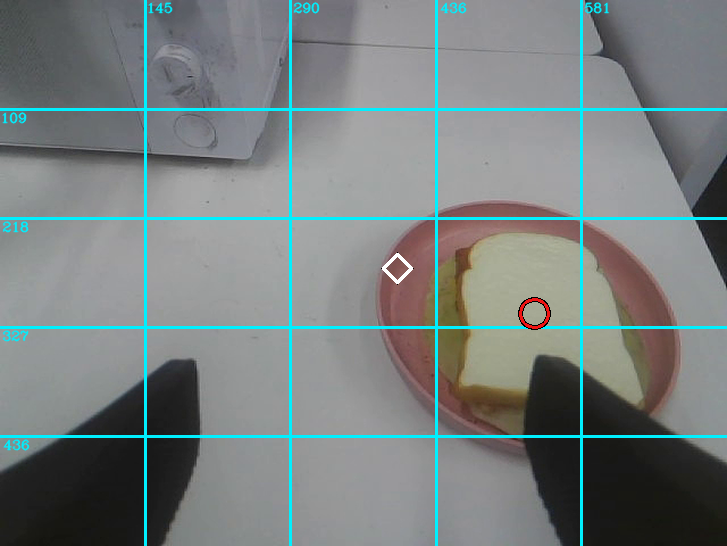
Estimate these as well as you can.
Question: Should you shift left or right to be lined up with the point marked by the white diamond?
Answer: With respect to the fingers, the point marked by the white diamond is located on the right.

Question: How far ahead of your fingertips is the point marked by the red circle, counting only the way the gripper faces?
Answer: In the pointing direction, the distance still to close between the jaws and the point marked by the red circle is 0.232 m.

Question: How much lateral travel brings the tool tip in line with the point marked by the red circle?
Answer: The sideways correction needed to align the end effector with the point marked by the red circle is 0.118 m to the right.

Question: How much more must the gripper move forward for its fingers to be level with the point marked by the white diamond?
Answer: Along where the gripper points, the separation between its tips and the point marked by the white diamond is 0.304 m.

